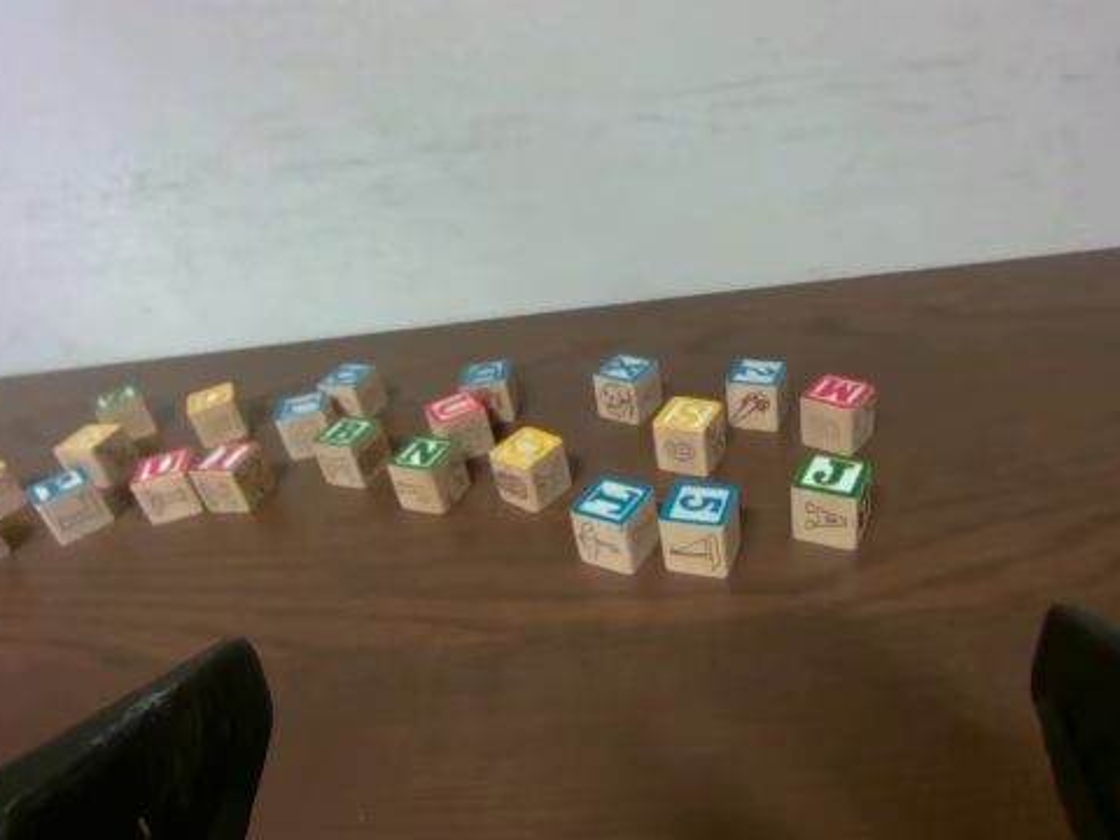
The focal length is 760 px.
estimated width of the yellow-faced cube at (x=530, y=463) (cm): 4
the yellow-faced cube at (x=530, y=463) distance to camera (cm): 39
